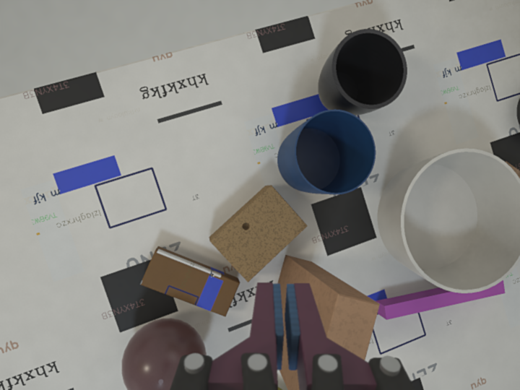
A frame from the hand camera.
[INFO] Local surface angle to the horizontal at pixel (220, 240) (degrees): 0°
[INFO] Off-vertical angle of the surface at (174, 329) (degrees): 21°
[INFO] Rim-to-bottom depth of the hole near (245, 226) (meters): 0.005 m
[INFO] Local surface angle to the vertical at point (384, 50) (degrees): 2°
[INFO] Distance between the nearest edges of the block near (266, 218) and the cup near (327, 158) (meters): 0.015 m
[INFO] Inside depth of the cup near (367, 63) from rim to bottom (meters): 0.065 m
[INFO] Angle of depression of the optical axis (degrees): 81°
